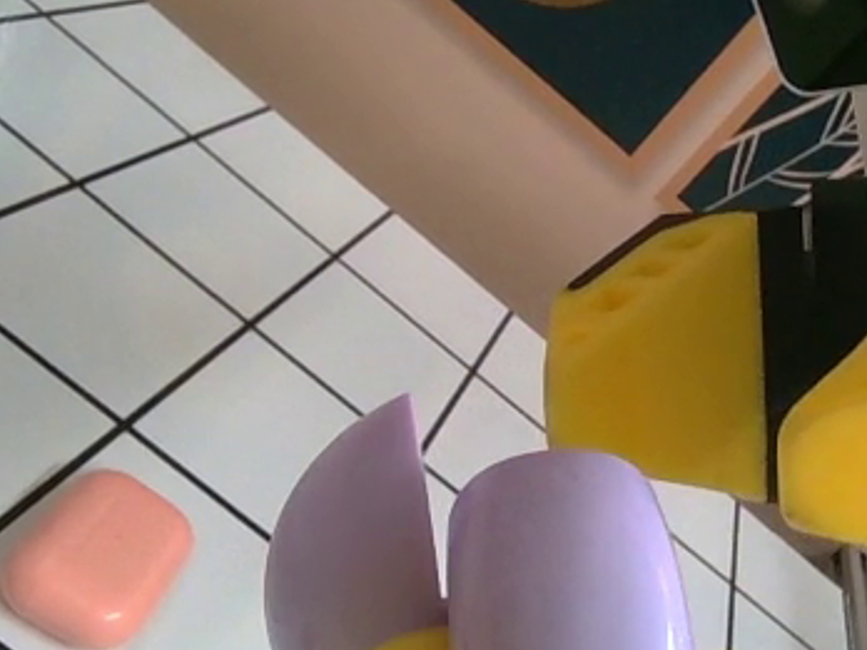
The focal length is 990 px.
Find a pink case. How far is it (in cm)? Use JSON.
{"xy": [88, 576], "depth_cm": 29.4}
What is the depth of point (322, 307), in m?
0.507
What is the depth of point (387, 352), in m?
0.517
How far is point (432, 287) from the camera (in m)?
0.597
